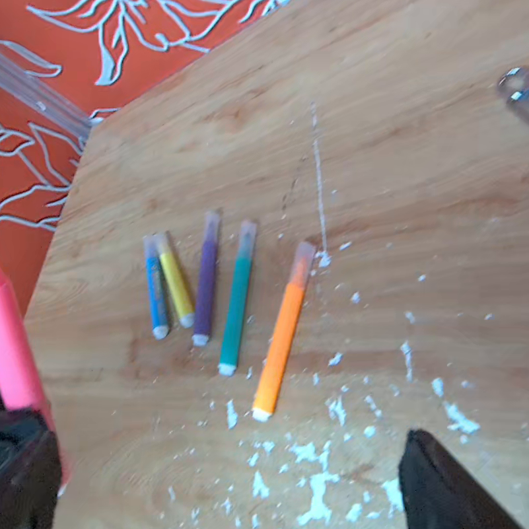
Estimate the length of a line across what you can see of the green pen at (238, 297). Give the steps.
True size: about 13.5 cm
Opposite edges: (226, 375), (250, 221)
Apparent size = sqrt((250 - 226)^2 + (375 - 221)^2) = 156 px
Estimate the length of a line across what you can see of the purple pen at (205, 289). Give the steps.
True size: about 13.7 cm
Opposite edges: (200, 346), (213, 211)
Apparent size = sqrt((213 - 200)^2 + (346 - 211)^2) = 136 px
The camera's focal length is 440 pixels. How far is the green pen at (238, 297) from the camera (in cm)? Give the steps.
Distance = focal length * true size / apparent size = 440 * 13.5 / 156 = 38.1 cm
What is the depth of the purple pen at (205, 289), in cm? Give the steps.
Distance = focal length * true size / apparent size = 440 * 13.7 / 136 = 44.3 cm
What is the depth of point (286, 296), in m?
0.361
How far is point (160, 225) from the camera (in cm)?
56.3
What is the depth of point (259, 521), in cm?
30.7
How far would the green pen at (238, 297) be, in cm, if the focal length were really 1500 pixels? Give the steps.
Distance = focal length * true size / apparent size = 1500 * 13.5 / 156 = 129.8 cm
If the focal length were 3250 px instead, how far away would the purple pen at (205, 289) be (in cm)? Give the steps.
Distance = focal length * true size / apparent size = 3250 * 13.7 / 136 = 327.4 cm
